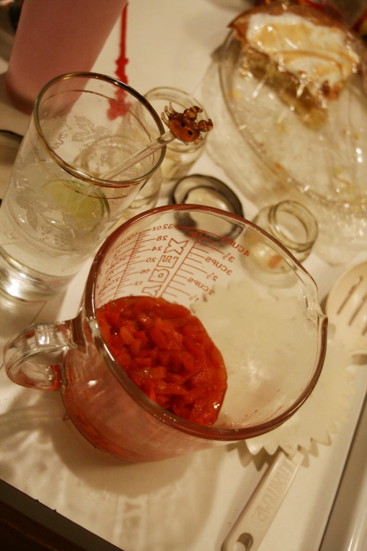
Prompt: Between the lime slice in glass near (x=77, y=199) and the glass jar near (x=176, y=147), what's the distance? Tell me briefly.
Response: Straight line: 6.9 inches.

Prompt: Work out how long the lime slice in glass near (x=77, y=199) is. Tell me briefly.
Response: Maybe 1.7 inches.

Prompt: From this vantage point, how far off is the lime slice in glass near (x=77, y=199)? Answer in a sentence.
Response: It's about 16.6 inches away.

